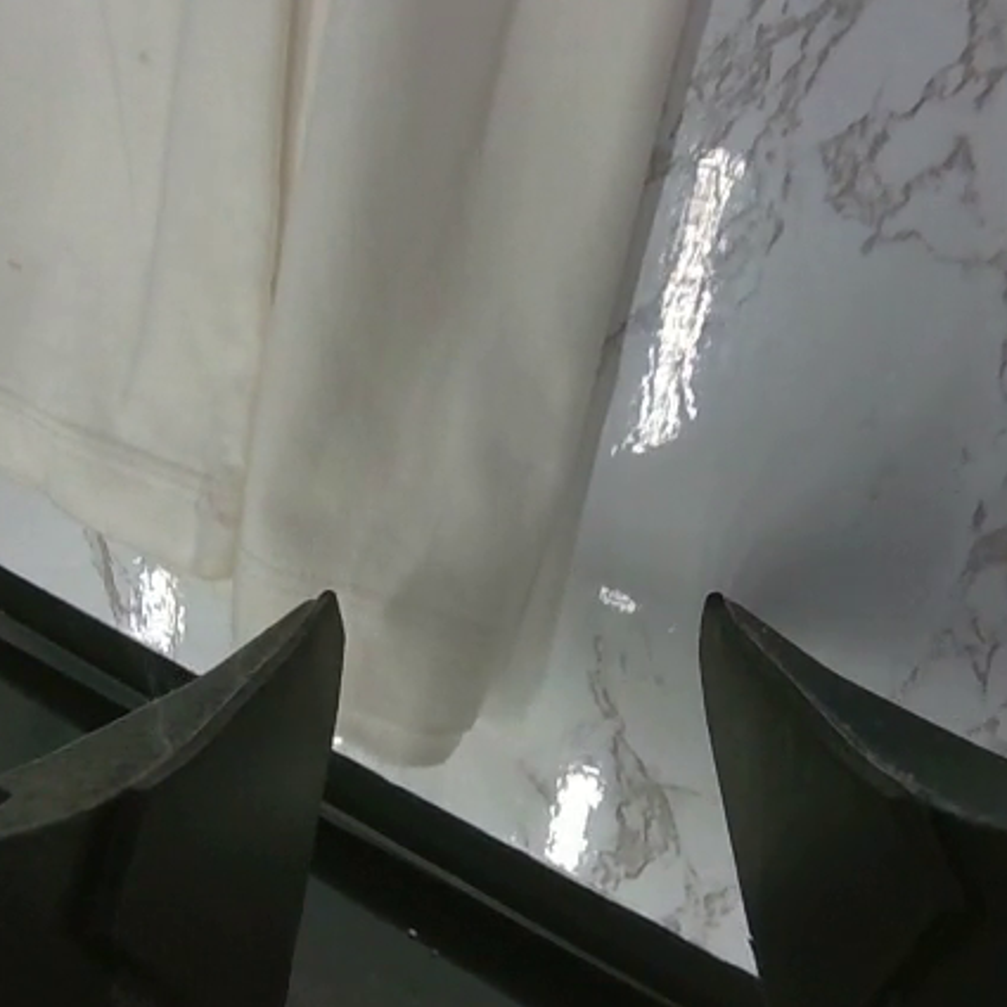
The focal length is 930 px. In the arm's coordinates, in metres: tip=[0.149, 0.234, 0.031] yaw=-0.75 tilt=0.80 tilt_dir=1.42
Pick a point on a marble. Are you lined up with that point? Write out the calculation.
Marble: at (953, 342)
Spot straight below the gripper: (578, 585)
Error right in the image ≈ 0.058 m
Error up in the image ≈ 0.045 m
Image right, in the arm's axes = (cos(yaw), sin(yaw)) = (cos(-0.75), sin(-0.75)) = (0.732, -0.682)
Image up, in the arm's axes = (-sin(yaw), cos(yaw)) = (0.682, 0.732)
Move = error right × image right + error up × image up = 0.058 × (0.732, -0.682) + 0.045 × (0.682, 0.732) = (0.073, -0.007) m
Goal = tip + move = (0.149, 0.234) + (0.073, -0.007) = (0.222, 0.227) m
Distance to move = √(0.073² + (-0.007)²) = 0.073 m
Lined up (within 0.02 m)? 0.073 ≥ 0.02, so no
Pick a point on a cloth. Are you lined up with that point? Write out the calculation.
Cloth: at (233, 231)
Spot straight below the gripper: (578, 585)
Error right in the image ≈ -0.077 m
Error up in the image ≈ 0.064 m
Image right, in the arm's axes = (cos(yaw), sin(yaw)) = (cos(-0.75), sin(-0.75)) = (0.732, -0.682)
Image up, in the arm's axes = (-sin(yaw), cos(yaw)) = (0.682, 0.732)
Move = error right × image right + error up × image up = -0.077 × (0.732, -0.682) + 0.064 × (0.682, 0.732) = (-0.013, 0.099) m
Goal = tip + move = (0.149, 0.234) + (-0.013, 0.099) = (0.136, 0.333) m
Distance to move = √((-0.013)² + 0.099²) = 0.100 m
Lined up (within 0.02 m)? 0.100 ≥ 0.02, so no
